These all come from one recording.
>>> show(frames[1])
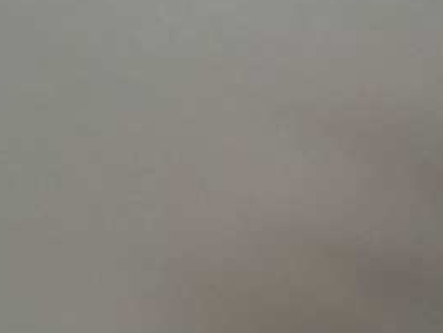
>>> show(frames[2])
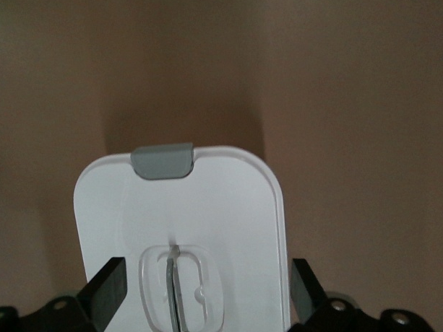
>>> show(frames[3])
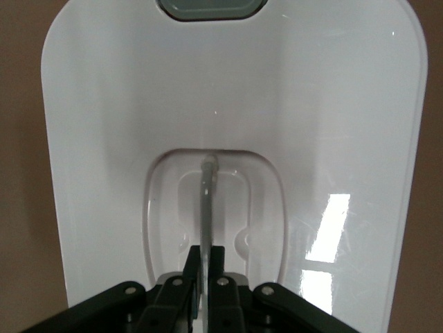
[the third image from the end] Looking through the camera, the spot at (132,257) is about 60.9 cm away.
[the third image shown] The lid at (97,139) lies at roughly 18.0 cm from the camera.
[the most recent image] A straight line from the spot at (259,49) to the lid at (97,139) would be 11.8 cm long.
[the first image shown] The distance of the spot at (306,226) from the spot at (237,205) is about 6.4 cm.
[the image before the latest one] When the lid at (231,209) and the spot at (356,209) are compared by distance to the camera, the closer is the lid at (231,209).
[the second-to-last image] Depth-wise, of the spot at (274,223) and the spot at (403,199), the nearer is the spot at (274,223).
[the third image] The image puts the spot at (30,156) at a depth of 36.9 cm.
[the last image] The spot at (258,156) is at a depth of 16.1 cm.
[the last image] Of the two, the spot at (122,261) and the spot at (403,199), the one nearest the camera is the spot at (403,199).
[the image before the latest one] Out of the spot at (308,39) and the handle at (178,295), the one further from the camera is the spot at (308,39).
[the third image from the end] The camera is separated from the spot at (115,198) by 59.9 cm.
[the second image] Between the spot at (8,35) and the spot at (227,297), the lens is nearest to the spot at (227,297).
